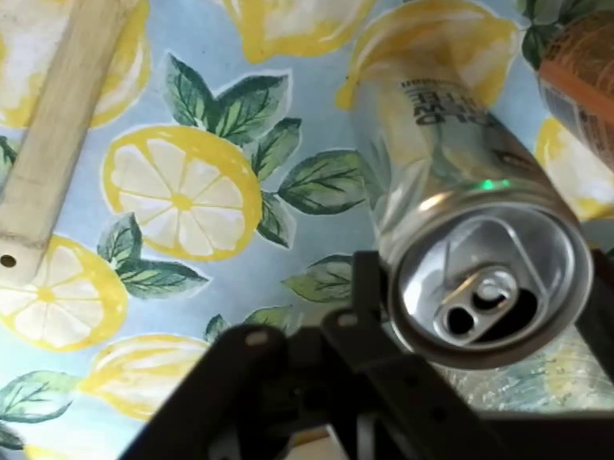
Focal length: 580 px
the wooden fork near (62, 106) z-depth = 276 mm
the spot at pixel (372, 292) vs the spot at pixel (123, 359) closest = the spot at pixel (372, 292)
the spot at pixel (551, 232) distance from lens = 140 mm
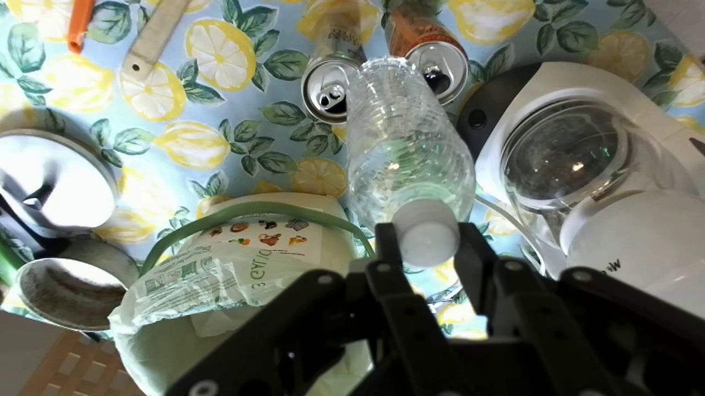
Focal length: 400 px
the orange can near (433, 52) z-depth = 312 mm
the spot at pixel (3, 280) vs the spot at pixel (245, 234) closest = the spot at pixel (245, 234)
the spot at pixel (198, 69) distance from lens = 462 mm
